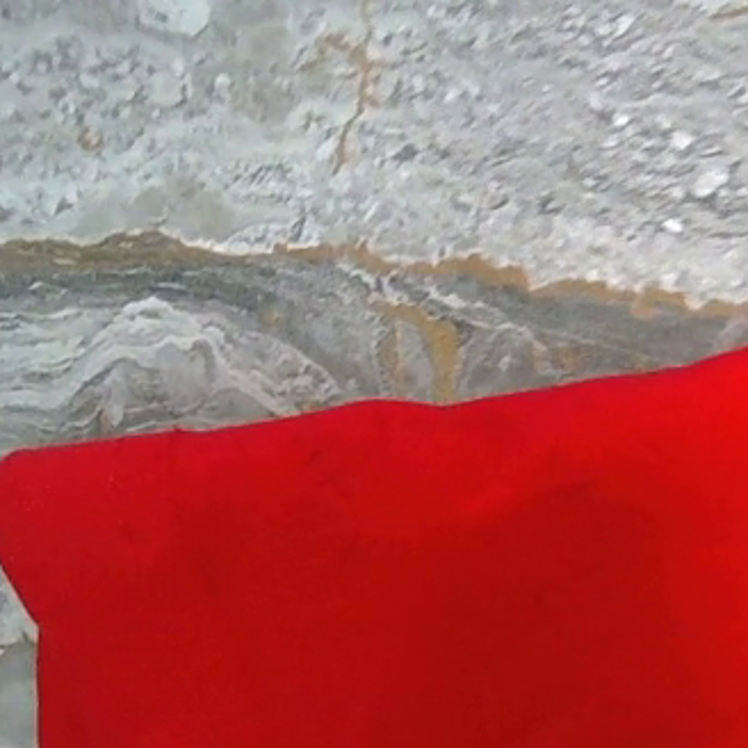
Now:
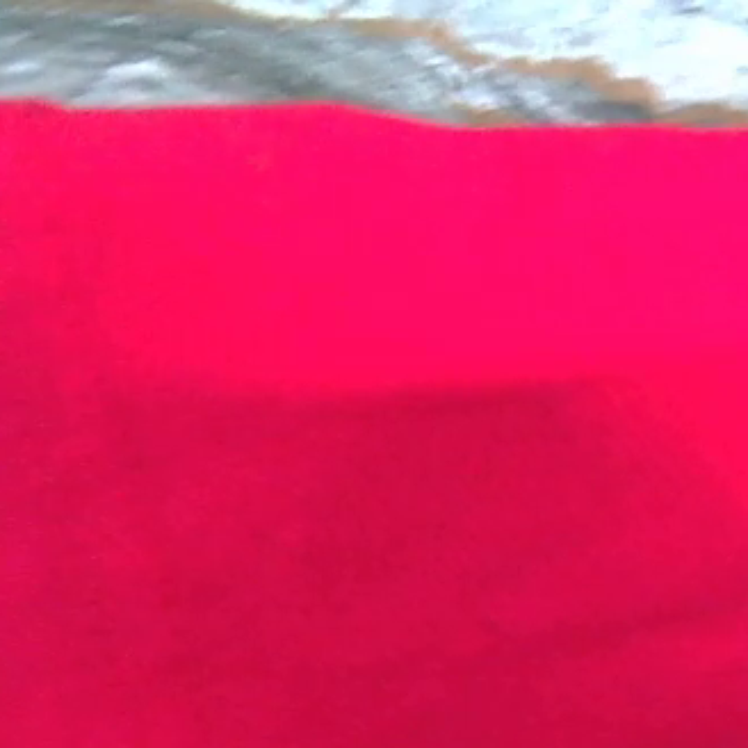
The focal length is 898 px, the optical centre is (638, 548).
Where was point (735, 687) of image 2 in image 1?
[609, 736]
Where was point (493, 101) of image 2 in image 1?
[401, 297]
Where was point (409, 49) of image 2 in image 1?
[336, 265]
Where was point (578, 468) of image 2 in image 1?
[477, 570]
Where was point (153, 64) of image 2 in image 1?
[154, 299]
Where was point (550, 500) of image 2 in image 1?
[456, 596]
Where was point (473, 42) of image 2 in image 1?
[383, 255]
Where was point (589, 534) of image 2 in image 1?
[487, 621]
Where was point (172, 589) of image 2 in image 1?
[177, 679]
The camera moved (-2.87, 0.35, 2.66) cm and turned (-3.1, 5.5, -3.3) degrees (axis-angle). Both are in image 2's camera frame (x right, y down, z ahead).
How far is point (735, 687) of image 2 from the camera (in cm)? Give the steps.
Same point in image 1: (609, 736)
Lens distortion: small
With the camera's turn undone = (609, 736) rotated by (3.1, -5.5, 3.3) degrees = (513, 683)
Parallax in x = 513 − 735 = -222 px
Pixels from centre = 513 − 638 = -125 px
Depth = (focal length × move right − pixels from centre × move ahead) / parallax = (898 × (-2.87) − (-125) × 2.66) / (-222) = (-2577.26 − (-332.5)) / (-222) = -2244.76 / (-222) = 10.1 cm
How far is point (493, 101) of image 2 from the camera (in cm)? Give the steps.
Same point in image 1: (401, 297)
Lens distortion: small
With the camera's turn undone = (401, 297) rotated by (3.1, -5.5, 3.3) degrees = (318, 219)
Parallax in x = 318 − 493 = -175 px
Pixels from centre = 318 − 638 = -320 px
Depth = (focal length × move right − pixels from centre × move ahead) / parallax = (898 × (-2.87) − (-320) × 2.66) / (-175) = (-2577.26 − (-851.2)) / (-175) = -1726.06 / (-175) = 9.9 cm
